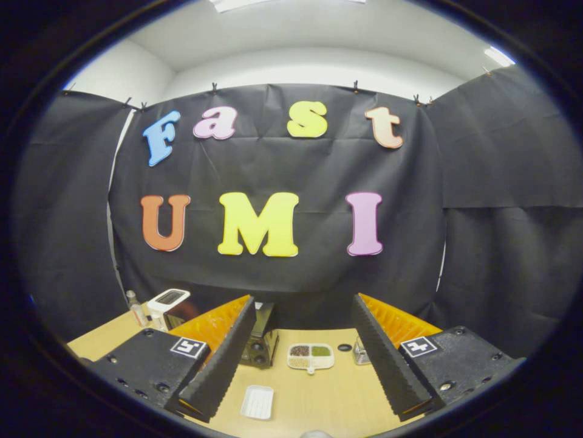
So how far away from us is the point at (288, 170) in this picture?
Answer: 82.3 centimetres
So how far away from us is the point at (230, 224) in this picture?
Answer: 82.9 centimetres
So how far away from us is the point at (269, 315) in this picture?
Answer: 55.4 centimetres
